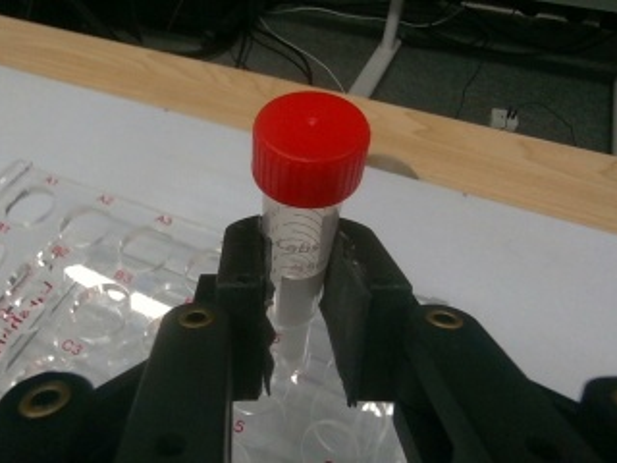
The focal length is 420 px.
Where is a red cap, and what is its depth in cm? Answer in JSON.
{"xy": [313, 132], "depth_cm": 5.9}
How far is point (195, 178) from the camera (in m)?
0.252
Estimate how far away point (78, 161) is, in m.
0.265
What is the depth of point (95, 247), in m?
0.134
